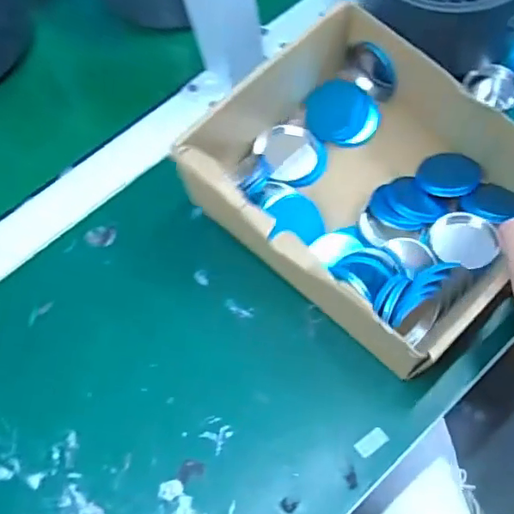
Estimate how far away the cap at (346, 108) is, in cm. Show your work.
Endpoints: (304, 113), (380, 113)
Actual size ~ 5.9 cm
Apparent size = 380 - 304 = 76 px
Focal length ~ 550 px
Distance = focal length * actual size / apparent size = 550 * 5.9 / 76 = 42.7 cm
